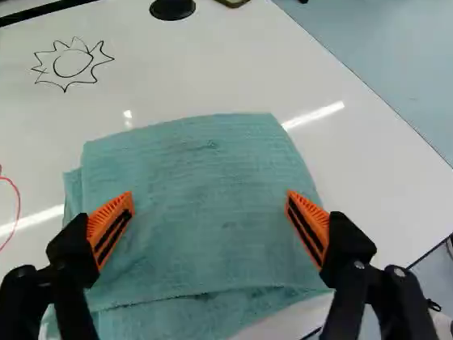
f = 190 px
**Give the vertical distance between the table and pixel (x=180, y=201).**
0.8 in

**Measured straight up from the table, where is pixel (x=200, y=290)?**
0.8 in

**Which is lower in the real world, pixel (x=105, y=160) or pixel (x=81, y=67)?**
Pixel (x=81, y=67)

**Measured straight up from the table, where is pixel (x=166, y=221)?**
0.9 in

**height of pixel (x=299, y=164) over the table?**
0.7 in

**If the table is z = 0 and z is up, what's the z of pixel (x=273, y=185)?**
0.7 in

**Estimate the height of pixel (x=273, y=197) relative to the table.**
0.8 in

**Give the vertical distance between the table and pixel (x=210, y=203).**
0.8 in

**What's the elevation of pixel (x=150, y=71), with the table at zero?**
0.0 in

